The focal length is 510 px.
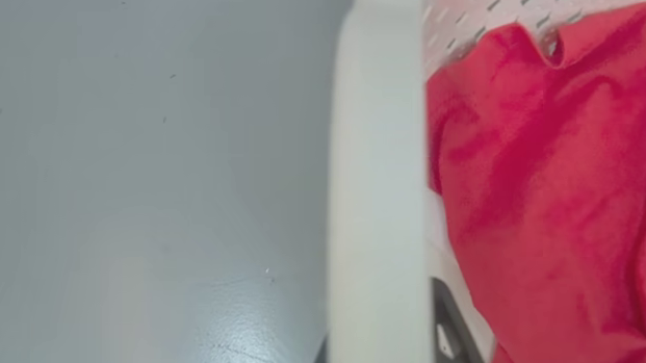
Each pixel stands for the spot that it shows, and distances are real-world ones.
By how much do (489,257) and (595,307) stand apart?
43 millimetres

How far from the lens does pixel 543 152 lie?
0.184 meters

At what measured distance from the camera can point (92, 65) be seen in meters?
0.371

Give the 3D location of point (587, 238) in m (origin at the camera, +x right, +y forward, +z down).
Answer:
(0.097, 0.175, 0.020)

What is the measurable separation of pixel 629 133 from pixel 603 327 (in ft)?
0.245

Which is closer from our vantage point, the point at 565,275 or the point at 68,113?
the point at 565,275

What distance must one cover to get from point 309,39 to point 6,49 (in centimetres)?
20.5

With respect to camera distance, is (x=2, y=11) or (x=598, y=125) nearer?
(x=598, y=125)

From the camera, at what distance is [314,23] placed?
14.08 inches

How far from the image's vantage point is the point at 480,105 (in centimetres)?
18.7

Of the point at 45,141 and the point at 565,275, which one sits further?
the point at 45,141

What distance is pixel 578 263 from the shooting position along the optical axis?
6.82 inches

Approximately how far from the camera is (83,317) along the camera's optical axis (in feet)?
1.067

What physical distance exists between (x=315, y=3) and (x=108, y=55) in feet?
0.453

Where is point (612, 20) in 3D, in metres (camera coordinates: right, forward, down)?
(0.105, 0.179, -0.060)

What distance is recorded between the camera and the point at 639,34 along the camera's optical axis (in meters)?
0.180

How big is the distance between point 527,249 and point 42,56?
1.160 feet

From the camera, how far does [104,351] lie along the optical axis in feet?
1.036

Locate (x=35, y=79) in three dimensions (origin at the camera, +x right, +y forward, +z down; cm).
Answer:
(-19.1, 38.7, -6.7)

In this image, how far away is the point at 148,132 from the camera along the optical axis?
338 mm

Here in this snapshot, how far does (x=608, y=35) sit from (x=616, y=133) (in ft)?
0.118
